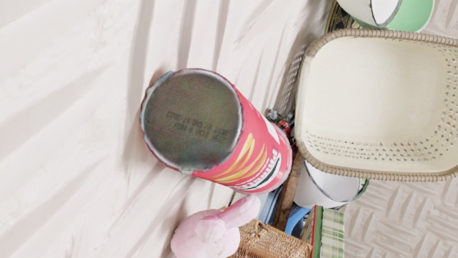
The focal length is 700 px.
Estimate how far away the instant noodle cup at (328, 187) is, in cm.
111.3
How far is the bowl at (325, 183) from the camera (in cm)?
99.3
